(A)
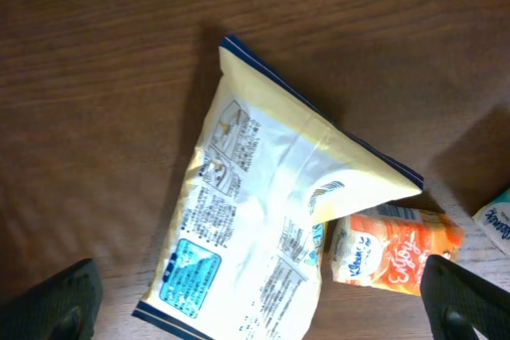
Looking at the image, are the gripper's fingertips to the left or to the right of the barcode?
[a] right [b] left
[b]
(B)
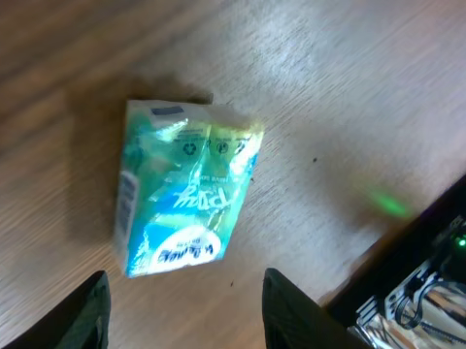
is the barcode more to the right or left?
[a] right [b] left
[b]
